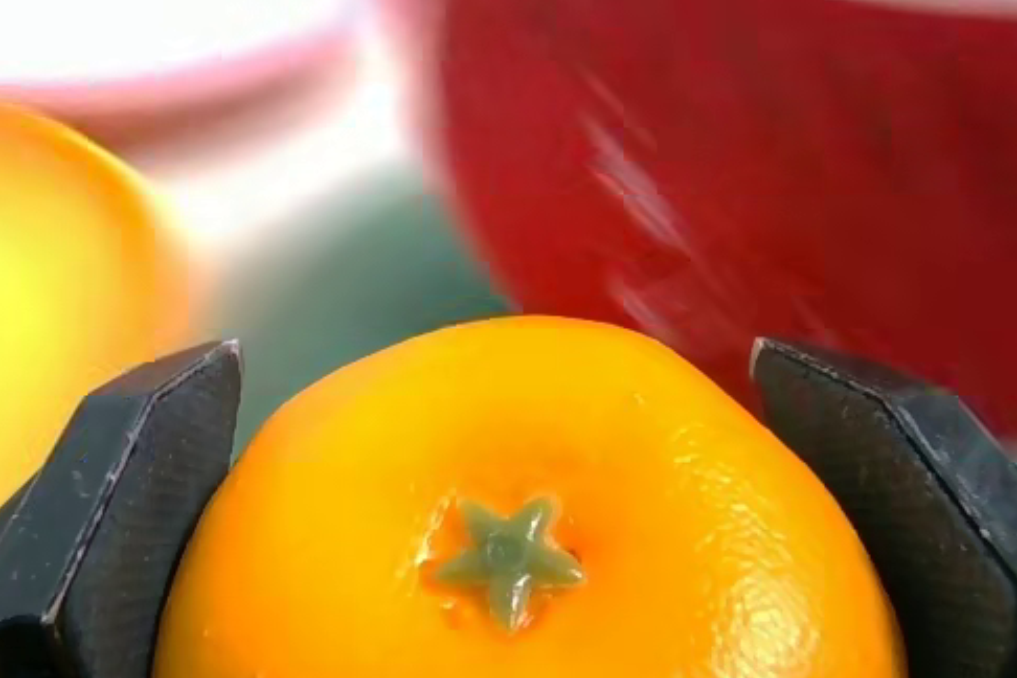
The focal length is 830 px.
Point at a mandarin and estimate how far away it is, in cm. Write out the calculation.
Location: (528, 576)
Endpoints: (185, 556), (865, 556)
Span in the image = 865 - 185 = 680 px
True span ≈ 5.9 cm
Distance = focal length · true span / span in the image = 830 · 5.9 / 680 = 7.2 cm
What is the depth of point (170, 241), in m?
0.20
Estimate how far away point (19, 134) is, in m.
0.22
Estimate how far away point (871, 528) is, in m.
0.07
